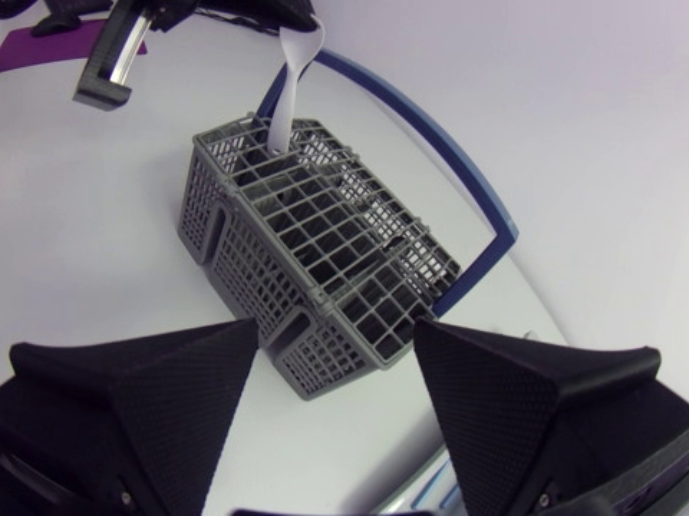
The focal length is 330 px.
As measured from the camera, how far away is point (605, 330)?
1.751 ft

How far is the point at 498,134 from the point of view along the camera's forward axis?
24.14 inches

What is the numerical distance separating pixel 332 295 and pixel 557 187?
594mm

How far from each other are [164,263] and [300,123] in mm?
190

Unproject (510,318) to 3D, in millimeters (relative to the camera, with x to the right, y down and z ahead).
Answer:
(290, 110, 514)

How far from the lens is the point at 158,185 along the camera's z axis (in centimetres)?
31.9

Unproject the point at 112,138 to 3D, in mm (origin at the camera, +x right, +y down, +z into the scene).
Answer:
(-293, -147, 315)

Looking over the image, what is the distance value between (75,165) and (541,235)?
0.807 meters

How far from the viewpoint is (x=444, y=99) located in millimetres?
676

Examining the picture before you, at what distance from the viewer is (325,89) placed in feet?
2.270

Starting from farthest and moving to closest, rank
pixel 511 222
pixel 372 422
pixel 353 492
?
1. pixel 372 422
2. pixel 353 492
3. pixel 511 222

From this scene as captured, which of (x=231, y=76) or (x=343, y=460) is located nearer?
(x=343, y=460)

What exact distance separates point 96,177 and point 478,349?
1.263ft

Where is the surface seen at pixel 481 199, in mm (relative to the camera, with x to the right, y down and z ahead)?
(80, -33, 177)

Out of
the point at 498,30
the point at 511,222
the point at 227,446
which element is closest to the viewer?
the point at 511,222

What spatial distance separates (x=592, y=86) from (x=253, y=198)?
659mm

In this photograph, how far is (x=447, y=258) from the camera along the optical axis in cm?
28.7

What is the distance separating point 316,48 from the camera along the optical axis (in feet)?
0.535

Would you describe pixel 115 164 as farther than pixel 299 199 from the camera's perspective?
Yes

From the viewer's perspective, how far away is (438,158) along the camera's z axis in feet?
2.384

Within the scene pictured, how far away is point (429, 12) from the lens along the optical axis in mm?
613

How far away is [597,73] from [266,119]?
63.4 cm

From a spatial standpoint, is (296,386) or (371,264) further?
(296,386)
